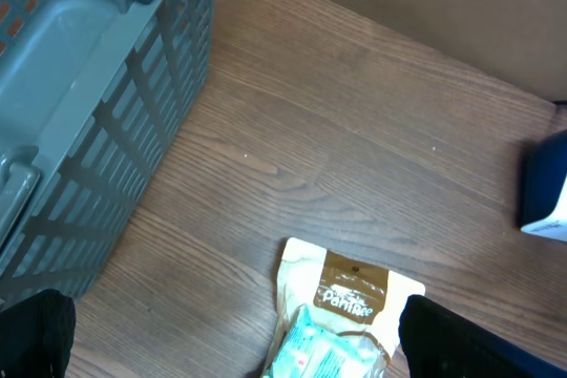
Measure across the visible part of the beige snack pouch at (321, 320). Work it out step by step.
Real span ≈ 12.8 cm
Endpoints: (277, 306), (396, 346)
Apparent span = √((396 − 277)² + (346 − 306)²) = 126 px
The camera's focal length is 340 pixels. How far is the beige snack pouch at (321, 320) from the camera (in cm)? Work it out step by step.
Depth = focal length × real span / apparent span = 340 × 12.8 / 126 = 34.5 cm
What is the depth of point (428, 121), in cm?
43.8
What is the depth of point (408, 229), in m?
0.409
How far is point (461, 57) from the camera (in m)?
0.452
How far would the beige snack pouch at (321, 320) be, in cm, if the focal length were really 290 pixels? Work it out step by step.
Depth = focal length × real span / apparent span = 290 × 12.8 / 126 = 29.5 cm
